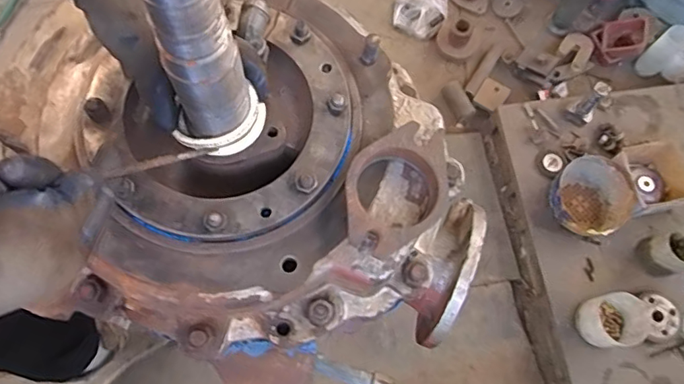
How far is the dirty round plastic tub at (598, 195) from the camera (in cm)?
119.7
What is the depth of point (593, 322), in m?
1.043
